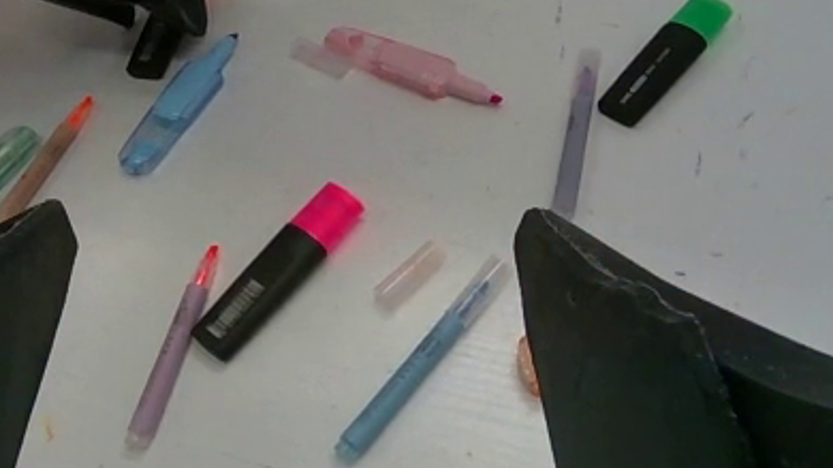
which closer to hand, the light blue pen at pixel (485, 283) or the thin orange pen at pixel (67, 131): The light blue pen
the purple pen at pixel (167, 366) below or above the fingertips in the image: Below
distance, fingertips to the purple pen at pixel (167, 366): 27.1cm
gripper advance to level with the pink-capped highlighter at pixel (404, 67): 26.3cm
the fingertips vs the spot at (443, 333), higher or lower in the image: Higher
